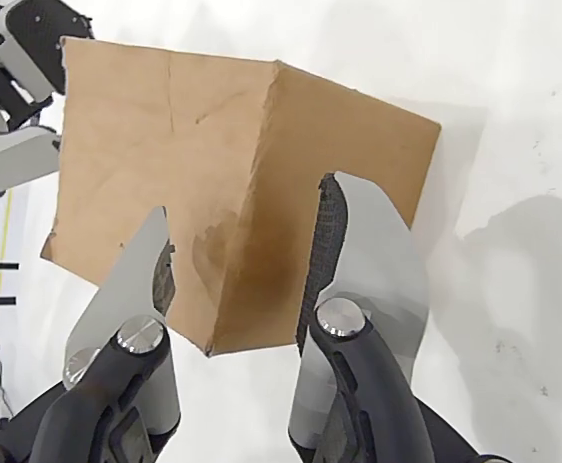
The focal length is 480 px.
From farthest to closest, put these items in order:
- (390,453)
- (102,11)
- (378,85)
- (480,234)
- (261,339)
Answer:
(102,11)
(378,85)
(480,234)
(261,339)
(390,453)

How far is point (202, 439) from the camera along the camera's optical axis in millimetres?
269

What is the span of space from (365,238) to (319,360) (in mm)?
26

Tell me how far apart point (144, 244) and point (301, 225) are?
0.138ft

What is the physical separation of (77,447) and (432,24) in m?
0.172

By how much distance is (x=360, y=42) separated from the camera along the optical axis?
0.201m

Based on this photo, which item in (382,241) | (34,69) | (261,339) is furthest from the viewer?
(34,69)

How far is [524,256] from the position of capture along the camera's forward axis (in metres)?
0.149

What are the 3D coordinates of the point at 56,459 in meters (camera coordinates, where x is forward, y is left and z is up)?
(0.065, 0.031, -0.032)

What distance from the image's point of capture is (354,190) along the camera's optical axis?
0.352 feet

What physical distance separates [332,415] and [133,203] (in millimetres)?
94

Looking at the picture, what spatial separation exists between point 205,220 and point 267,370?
5.00 inches

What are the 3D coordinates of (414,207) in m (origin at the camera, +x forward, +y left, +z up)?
(0.176, -0.045, 0.007)

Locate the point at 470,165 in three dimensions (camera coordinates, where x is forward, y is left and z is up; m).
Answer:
(0.163, -0.061, 0.020)

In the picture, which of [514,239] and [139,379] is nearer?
[139,379]

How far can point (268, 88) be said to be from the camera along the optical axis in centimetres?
11.4

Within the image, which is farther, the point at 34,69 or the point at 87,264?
the point at 34,69

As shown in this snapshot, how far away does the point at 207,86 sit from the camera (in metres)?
0.126

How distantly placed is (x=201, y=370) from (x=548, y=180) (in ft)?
0.665

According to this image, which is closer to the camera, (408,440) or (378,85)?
(408,440)

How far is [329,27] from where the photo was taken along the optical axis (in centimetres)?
21.4

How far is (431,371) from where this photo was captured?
0.170 metres

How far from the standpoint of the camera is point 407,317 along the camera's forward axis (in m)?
0.093
